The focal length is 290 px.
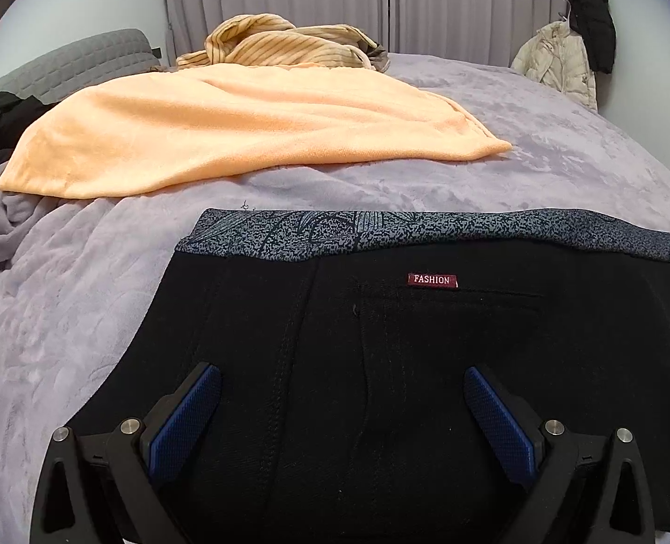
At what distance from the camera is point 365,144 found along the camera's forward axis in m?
0.240

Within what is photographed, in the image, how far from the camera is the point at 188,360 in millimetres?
111

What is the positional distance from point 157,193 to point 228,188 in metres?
0.088

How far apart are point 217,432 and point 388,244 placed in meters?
0.110

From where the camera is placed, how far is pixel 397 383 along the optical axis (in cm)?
9.3

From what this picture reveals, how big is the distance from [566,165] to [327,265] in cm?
32.6

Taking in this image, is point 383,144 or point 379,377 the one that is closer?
point 379,377

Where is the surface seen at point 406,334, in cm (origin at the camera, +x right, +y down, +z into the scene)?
(2.7, 2.3, 10.5)

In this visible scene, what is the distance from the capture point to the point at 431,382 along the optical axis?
9.3 centimetres

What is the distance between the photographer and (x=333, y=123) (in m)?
0.269

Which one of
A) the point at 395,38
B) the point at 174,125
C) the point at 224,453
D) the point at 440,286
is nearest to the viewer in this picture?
the point at 224,453

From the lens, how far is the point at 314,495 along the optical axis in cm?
6.9

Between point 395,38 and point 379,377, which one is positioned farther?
point 395,38

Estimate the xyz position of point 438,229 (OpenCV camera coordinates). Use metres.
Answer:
(0.051, -0.021, 0.135)

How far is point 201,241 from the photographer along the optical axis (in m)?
0.159

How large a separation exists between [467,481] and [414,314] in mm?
66

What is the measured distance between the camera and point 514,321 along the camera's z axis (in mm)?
102

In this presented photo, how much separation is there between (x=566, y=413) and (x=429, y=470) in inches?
2.33

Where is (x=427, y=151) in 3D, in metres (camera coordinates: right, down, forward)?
(0.084, -0.112, 0.241)

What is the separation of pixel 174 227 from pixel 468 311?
0.685ft

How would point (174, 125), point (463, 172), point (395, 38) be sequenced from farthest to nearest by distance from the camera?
point (395, 38)
point (174, 125)
point (463, 172)

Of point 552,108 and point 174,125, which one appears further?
point 552,108

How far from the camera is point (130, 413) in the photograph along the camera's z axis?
0.300ft
